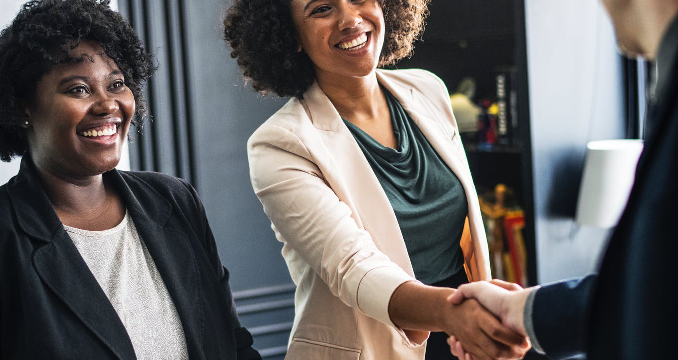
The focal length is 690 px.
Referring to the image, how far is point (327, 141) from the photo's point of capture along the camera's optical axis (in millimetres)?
1569

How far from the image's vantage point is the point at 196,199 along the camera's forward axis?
164cm

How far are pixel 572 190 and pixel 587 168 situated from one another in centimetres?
20

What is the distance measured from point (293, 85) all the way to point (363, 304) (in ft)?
1.96

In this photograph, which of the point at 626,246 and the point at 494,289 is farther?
the point at 494,289

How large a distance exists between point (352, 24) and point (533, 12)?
1.36m

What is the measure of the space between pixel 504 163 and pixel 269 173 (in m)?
2.08

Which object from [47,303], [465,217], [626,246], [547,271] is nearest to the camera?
[626,246]

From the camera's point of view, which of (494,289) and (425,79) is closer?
(494,289)

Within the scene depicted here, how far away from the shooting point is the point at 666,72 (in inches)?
28.1

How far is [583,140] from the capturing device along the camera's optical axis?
288 cm

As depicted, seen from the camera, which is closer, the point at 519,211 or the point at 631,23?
the point at 631,23

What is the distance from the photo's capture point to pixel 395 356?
5.03ft

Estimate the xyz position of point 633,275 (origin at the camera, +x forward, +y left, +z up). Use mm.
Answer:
(717, -307, -100)

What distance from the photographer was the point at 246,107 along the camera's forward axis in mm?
2891

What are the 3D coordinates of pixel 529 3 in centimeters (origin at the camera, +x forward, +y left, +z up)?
(268, -74, 69)

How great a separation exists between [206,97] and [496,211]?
1391mm

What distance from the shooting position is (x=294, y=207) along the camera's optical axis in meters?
1.46

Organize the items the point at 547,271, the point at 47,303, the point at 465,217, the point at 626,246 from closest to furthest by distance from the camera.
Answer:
1. the point at 626,246
2. the point at 47,303
3. the point at 465,217
4. the point at 547,271

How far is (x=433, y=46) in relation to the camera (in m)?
3.42

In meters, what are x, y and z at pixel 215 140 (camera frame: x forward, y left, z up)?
(2.85, 0.51, 0.16)

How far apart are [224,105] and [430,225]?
1.50 meters

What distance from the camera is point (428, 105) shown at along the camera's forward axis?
69.5 inches
